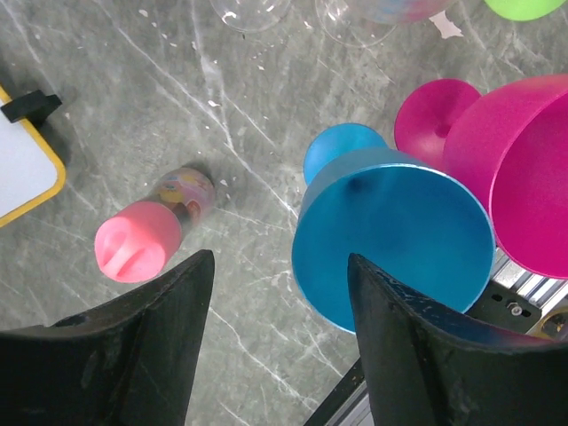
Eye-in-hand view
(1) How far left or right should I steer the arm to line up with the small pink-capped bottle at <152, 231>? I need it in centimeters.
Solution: I'd say 8 centimeters to the left.
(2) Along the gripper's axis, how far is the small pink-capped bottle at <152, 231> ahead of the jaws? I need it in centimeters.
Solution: It's 4 centimeters.
